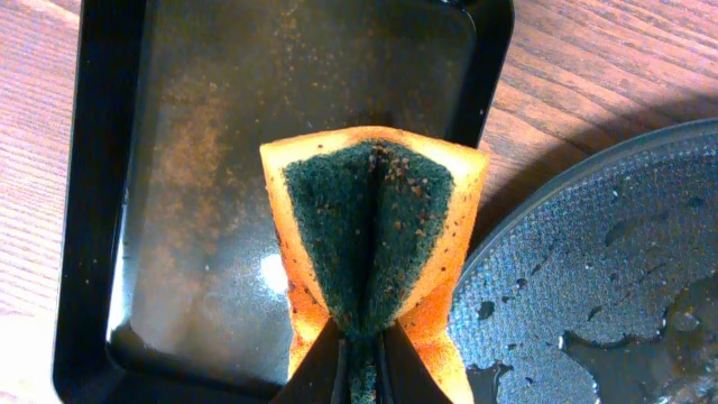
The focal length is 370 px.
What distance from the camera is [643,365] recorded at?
233 millimetres

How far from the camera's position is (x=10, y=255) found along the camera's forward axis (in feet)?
0.74

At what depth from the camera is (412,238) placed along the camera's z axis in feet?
0.26

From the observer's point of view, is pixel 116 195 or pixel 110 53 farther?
pixel 116 195

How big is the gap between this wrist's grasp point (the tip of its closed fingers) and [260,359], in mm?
166

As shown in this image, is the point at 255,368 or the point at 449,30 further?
the point at 255,368

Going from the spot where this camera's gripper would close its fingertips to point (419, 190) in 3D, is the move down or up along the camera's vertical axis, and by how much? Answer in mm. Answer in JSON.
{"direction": "up", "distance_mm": 36}

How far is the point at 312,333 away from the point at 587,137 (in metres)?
0.20

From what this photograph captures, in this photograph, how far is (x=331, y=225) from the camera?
0.08 metres

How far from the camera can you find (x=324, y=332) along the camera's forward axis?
7.9cm

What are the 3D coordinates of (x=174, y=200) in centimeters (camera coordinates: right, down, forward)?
(-11.1, -0.1, 21.4)

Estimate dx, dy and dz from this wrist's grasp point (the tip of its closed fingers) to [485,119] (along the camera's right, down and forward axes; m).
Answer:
(0.059, -0.073, 0.075)

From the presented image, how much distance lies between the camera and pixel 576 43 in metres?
0.20

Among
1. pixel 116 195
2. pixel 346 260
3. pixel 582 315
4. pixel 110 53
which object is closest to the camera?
pixel 346 260

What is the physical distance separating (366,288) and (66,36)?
0.760ft

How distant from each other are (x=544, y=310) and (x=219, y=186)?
8.34 inches

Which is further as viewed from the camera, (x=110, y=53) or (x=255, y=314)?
(x=255, y=314)

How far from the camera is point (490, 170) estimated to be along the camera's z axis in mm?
213

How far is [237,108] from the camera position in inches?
8.01

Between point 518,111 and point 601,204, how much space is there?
7.4cm

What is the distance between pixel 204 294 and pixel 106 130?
107 millimetres

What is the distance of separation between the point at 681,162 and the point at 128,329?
34.7cm

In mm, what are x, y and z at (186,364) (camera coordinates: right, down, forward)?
(-113, 104, 233)

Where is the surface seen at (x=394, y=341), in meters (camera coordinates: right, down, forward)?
(0.007, 0.029, 0.075)

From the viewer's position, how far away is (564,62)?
201 mm

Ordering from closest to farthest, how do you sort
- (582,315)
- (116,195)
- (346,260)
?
(346,260)
(116,195)
(582,315)

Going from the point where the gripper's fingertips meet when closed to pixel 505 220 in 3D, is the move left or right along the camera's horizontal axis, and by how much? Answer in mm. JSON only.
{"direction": "right", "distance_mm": 81}
